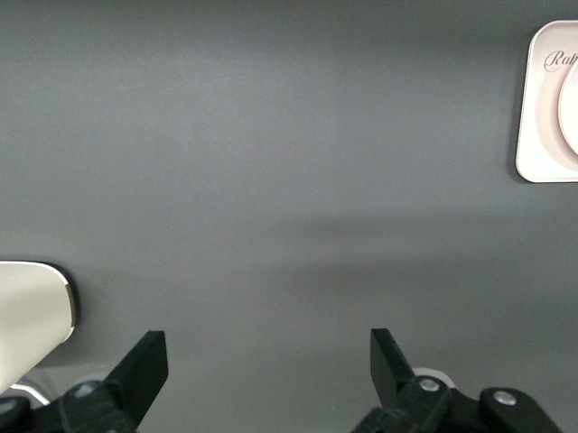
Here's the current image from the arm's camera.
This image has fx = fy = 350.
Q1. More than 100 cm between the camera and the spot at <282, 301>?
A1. No

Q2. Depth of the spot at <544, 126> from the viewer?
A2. Roughly 51.1 cm

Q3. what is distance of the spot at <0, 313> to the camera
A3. Roughly 40.8 cm

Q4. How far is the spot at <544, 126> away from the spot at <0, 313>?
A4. Roughly 76.2 cm

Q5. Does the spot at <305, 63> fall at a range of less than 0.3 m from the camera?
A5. No

